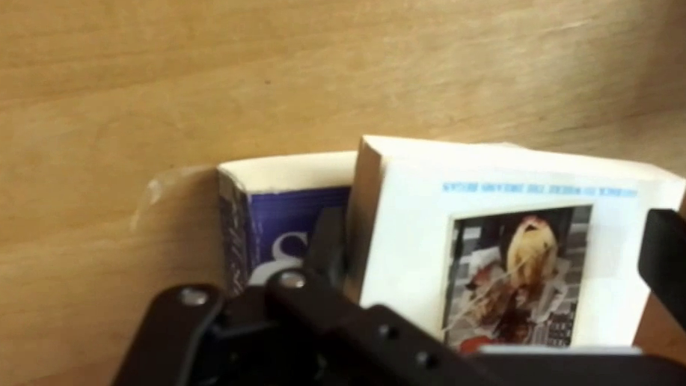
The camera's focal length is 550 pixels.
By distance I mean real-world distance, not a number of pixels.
Measure the straight-line distance from point (484,181) to point (244,271). Tell me briefly.
The distance is about 7.7 cm.

How far away does the white paperback at (518,256) sit from the point where this was shot? Tell me briefly.
That's 16.2 cm.

Give me the depth of point (429,69). Tell me briefly.
18.3 cm, roughly.

